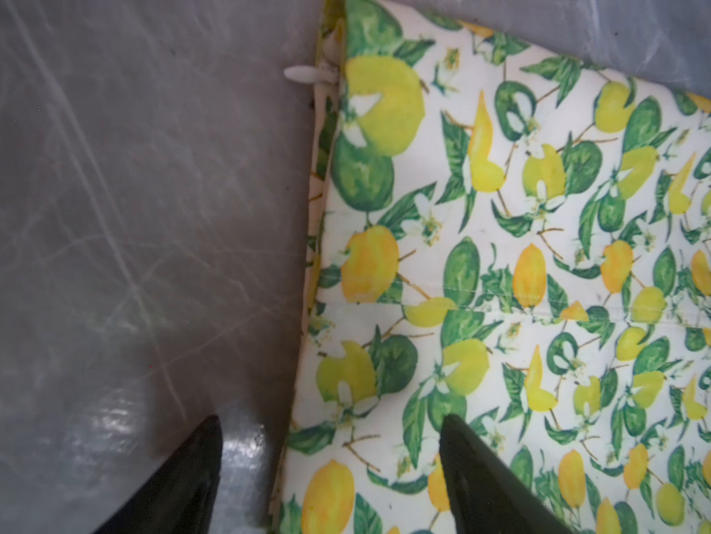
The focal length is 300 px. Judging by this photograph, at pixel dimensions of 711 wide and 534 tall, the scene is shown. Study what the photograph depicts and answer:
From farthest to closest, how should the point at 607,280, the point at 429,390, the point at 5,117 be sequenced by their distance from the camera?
1. the point at 607,280
2. the point at 429,390
3. the point at 5,117

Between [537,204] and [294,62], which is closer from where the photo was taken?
[294,62]

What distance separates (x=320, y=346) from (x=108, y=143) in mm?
80

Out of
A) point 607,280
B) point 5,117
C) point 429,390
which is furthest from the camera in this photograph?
point 607,280

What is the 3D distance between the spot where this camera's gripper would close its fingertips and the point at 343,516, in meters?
0.030

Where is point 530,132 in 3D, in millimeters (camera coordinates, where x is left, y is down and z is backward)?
(-63, -46, -113)

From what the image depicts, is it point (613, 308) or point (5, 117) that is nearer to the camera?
point (5, 117)

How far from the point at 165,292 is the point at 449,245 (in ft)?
0.303

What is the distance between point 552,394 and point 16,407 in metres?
0.195

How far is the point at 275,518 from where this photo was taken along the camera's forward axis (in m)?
0.094

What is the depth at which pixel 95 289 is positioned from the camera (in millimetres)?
79

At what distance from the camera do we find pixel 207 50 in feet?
0.274

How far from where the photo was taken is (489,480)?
75 millimetres

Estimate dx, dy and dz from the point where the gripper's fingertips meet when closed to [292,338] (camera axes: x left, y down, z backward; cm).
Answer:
(1.6, -2.6, -0.7)

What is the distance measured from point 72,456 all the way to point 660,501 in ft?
0.961

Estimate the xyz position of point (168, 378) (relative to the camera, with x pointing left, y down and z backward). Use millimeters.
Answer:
(58, 32, -89)

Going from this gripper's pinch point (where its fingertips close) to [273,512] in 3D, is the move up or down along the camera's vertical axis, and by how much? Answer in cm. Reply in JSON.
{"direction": "down", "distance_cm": 2.6}

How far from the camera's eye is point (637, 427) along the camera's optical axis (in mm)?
175

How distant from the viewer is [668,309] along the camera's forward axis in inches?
6.64

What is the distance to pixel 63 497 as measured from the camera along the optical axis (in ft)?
0.267

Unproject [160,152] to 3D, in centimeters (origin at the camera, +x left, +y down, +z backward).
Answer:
(5.6, -3.1, -8.2)

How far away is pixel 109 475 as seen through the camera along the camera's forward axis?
0.280 feet

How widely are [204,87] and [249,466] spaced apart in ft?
0.378

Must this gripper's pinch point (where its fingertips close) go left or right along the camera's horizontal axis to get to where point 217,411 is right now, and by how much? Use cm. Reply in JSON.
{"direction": "left", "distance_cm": 3.9}

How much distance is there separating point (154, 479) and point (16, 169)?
0.261 ft

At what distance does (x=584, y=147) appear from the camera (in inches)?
4.93

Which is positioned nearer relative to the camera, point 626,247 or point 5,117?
point 5,117
